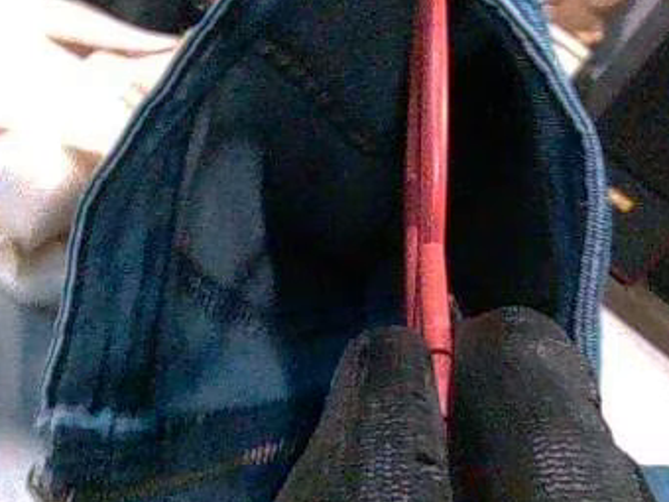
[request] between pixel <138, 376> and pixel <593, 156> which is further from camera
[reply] pixel <138, 376>
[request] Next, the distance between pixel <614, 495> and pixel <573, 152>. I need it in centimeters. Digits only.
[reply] 10.8
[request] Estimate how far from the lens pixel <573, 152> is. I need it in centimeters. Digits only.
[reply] 15.7
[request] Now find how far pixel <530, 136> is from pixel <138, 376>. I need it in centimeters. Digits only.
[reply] 14.2
